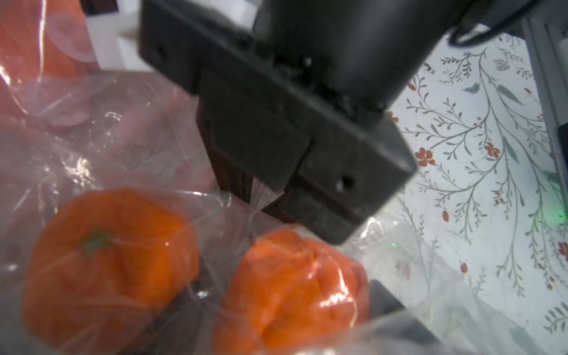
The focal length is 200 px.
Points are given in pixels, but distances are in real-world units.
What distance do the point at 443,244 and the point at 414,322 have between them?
0.116 m

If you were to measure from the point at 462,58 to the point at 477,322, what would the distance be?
272mm

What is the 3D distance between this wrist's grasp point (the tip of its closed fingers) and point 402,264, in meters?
0.099

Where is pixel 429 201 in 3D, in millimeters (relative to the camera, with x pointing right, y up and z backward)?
(122, -19, -166)

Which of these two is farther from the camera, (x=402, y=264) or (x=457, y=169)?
(x=457, y=169)

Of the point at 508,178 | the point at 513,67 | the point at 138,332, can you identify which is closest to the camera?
the point at 138,332

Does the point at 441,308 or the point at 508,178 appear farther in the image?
the point at 508,178

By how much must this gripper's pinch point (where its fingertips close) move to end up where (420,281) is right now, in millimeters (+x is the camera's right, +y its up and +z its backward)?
(97, -19, -46)

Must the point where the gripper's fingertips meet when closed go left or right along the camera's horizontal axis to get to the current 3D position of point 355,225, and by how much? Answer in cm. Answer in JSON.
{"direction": "right", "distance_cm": 1.9}

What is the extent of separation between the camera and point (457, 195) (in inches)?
6.78

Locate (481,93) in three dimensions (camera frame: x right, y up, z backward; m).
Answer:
(0.226, 0.090, -0.228)

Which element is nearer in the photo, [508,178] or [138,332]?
[138,332]

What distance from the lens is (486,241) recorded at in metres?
0.159

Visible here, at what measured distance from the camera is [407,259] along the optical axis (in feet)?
0.479

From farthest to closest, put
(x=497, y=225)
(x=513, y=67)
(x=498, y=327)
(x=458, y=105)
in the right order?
(x=513, y=67) → (x=458, y=105) → (x=497, y=225) → (x=498, y=327)

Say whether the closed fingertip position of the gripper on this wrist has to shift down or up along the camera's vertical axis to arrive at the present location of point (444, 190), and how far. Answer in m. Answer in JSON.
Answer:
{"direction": "up", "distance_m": 0.040}

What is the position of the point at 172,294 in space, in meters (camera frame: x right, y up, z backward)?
(-0.046, -0.045, -0.082)

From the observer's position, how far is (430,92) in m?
0.217

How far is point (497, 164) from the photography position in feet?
0.627

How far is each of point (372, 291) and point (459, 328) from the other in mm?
103

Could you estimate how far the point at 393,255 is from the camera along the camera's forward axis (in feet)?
0.479

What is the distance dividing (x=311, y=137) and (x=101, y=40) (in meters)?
0.105

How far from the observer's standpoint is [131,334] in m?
0.072

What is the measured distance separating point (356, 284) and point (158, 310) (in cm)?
7.9

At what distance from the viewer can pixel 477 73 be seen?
241 millimetres

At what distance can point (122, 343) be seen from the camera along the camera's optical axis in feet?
0.233
